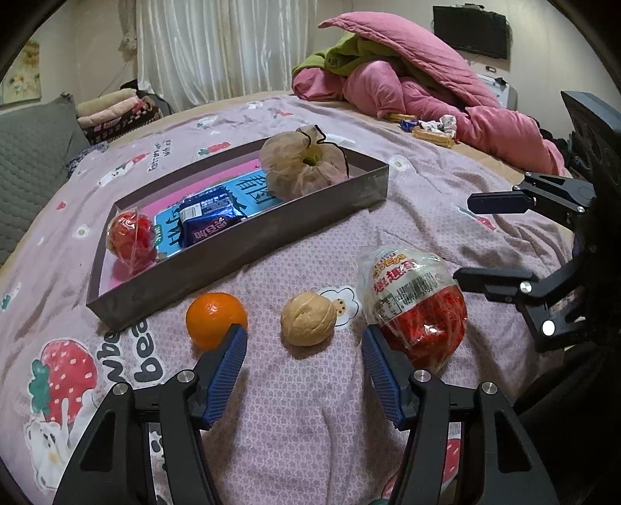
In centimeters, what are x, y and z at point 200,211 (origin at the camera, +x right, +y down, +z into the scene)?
(-9.6, -5.0, 19.8)

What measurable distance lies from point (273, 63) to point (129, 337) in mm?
3127

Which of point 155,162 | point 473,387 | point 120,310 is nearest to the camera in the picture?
point 473,387

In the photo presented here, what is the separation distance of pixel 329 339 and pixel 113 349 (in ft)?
0.523

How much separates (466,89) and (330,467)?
823mm

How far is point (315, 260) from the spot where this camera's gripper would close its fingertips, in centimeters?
6.6

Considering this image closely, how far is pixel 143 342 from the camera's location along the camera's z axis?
0.459 feet

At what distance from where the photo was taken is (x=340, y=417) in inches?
4.02

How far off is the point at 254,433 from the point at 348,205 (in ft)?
0.642

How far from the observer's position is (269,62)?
203.7 cm

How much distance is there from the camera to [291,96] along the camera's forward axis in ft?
2.868

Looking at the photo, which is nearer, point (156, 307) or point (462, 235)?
point (156, 307)

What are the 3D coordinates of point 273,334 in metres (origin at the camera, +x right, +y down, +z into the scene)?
(-0.021, 0.043, 0.146)

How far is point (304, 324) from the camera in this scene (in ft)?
0.421

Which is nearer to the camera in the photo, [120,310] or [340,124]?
[120,310]

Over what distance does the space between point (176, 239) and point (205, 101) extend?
8.862 ft

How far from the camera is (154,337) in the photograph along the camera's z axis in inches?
5.64

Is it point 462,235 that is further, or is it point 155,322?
point 462,235

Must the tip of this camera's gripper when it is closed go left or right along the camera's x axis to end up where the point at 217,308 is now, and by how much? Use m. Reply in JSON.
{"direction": "left", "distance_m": 0.052}

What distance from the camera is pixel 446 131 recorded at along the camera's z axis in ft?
1.395

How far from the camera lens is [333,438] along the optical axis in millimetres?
95

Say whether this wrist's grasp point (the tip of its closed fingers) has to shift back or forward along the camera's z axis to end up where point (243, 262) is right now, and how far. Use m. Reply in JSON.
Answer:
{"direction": "forward", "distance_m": 0.054}

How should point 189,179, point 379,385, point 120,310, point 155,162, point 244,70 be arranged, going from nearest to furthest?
point 379,385
point 120,310
point 189,179
point 155,162
point 244,70

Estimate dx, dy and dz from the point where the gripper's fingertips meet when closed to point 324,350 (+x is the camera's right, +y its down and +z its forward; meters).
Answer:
(0.011, 0.015, 0.005)

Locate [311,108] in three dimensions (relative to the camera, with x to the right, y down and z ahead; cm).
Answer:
(1.4, -47.3, 60.6)

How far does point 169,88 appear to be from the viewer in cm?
165.4

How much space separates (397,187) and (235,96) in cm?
279.5
